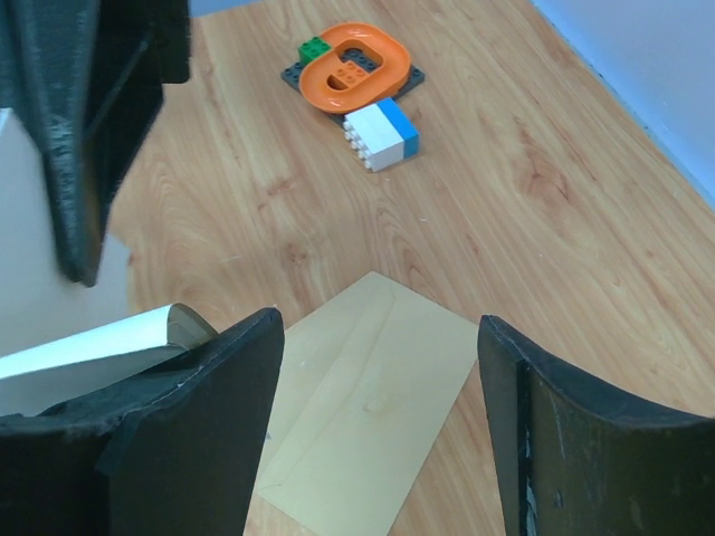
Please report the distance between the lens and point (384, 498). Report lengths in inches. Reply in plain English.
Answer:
Point (384, 498) has a depth from the camera of 15.2 inches.
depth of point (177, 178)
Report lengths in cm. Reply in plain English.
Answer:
From the lens, point (177, 178) is about 54.7 centimetres away.
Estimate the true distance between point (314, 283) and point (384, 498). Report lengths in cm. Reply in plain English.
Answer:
The distance of point (314, 283) from point (384, 498) is about 20.5 centimetres.
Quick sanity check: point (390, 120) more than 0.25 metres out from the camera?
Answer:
Yes
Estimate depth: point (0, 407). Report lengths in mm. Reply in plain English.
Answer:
From the lens, point (0, 407) is about 96 millimetres away.
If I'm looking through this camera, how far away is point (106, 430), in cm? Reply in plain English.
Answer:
Point (106, 430) is at a depth of 6.6 centimetres.
